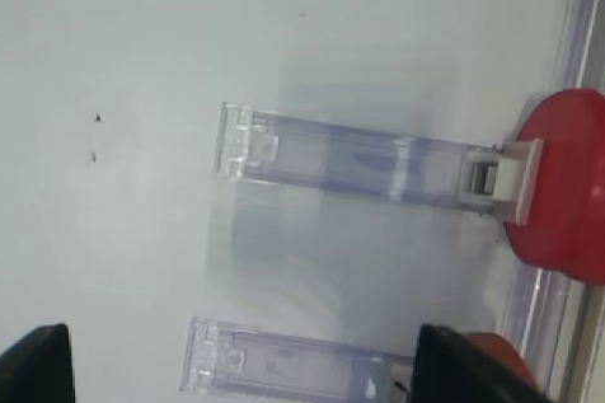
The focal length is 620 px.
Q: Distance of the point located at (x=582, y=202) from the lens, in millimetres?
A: I'd say 246mm.
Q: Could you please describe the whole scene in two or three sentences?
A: Two clear plastic strips, each with a red rounded piece at its right end, lie across a pale surface. A clear plastic rail or edge runs along the right side of the view. Dark gripper fingers show at the lower left and lower right, and the one on the right partly covers the lower strip and its red piece.
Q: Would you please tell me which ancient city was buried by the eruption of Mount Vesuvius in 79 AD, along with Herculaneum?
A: Pompeii
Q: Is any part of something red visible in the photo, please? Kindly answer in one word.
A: Yes
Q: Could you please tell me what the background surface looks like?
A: It is a plain, pale whitish-grey surface with a few small dark specks.
